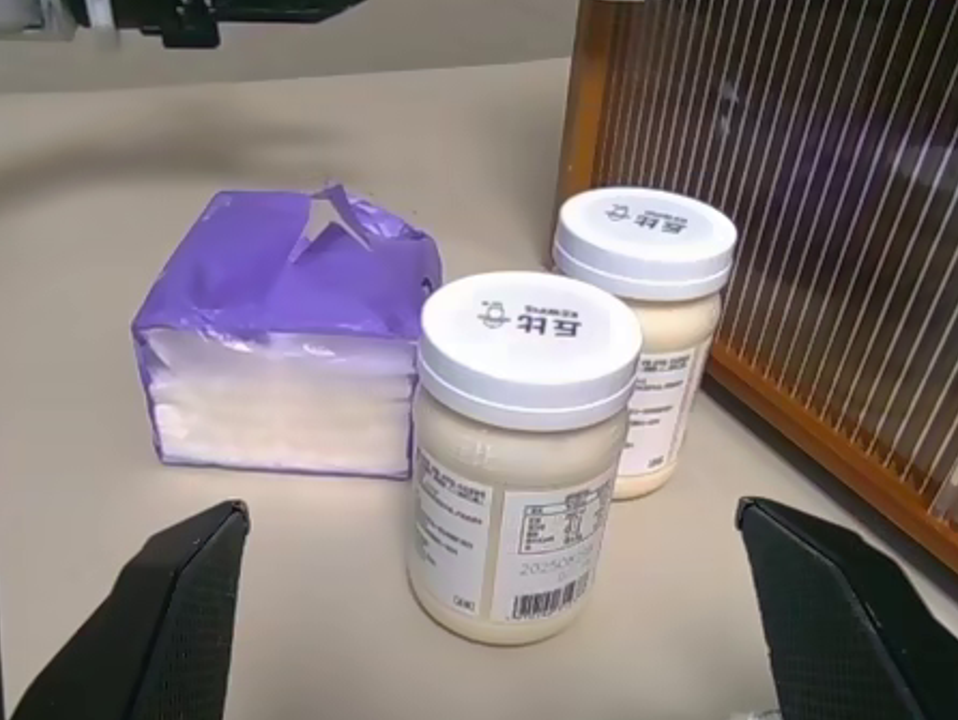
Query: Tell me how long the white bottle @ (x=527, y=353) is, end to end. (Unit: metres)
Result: Approx. 0.102 m.
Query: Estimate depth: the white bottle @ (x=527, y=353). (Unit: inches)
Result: Approx. 7.9 in.
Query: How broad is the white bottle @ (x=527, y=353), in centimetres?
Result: Approx. 5.1 cm.
